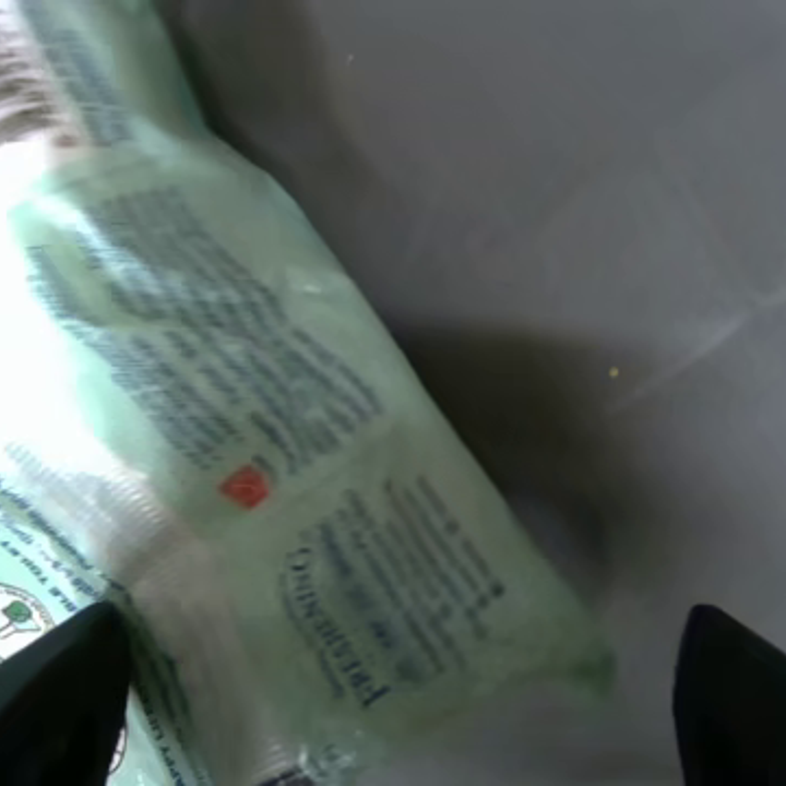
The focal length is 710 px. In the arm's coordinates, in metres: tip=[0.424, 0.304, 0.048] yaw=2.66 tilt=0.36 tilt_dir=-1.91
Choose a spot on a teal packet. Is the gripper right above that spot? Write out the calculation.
Teal packet: at (68, 339)
Going straight down, the gripper lands at: (386, 645)
Error right in the image ≈ -0.038 m
Error up in the image ≈ 0.041 m
Image right, in the arm's axes = (cos(yaw), sin(yaw)) = (cos(2.66), sin(2.66)) = (-0.886, 0.463)
Image up, in the arm's axes = (-sin(yaw), cos(yaw)) = (-0.463, -0.886)
Move = error right × image right + error up × image up = -0.038 × (-0.886, 0.463) + 0.041 × (-0.463, -0.886) = (0.015, -0.054) m
New position = tip + move = (0.424, 0.304) + (0.015, -0.054) = (0.439, 0.250) m
Length of the move = √(0.015² + (-0.054)²) = 0.056 m
Lined up (within 0.02 m)? 0.056 ≥ 0.02, so no
